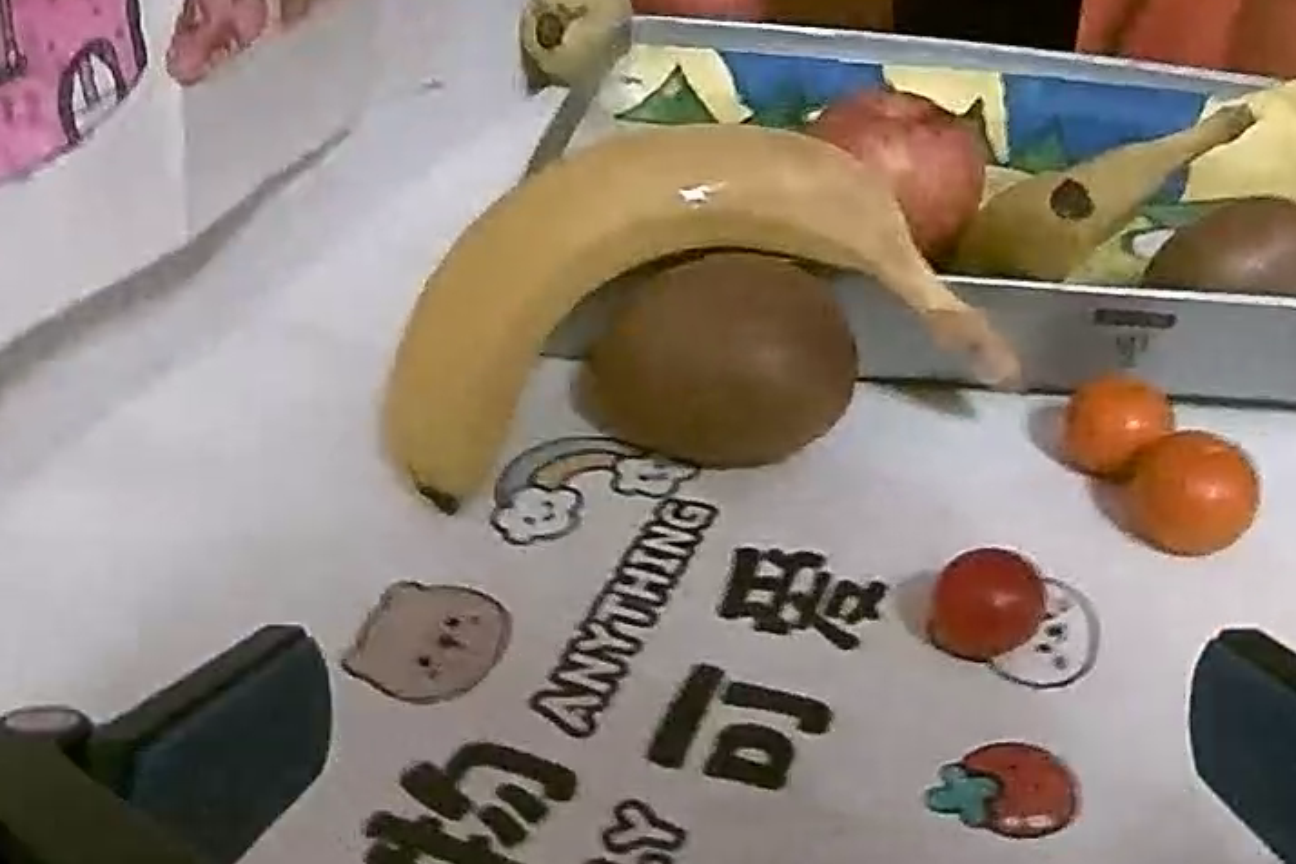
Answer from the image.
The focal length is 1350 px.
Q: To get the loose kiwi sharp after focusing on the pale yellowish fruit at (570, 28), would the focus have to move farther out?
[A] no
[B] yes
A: [A]
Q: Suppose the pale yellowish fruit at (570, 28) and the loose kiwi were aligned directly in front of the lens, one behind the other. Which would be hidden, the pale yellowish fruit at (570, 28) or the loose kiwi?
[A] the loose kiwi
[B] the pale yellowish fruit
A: [B]
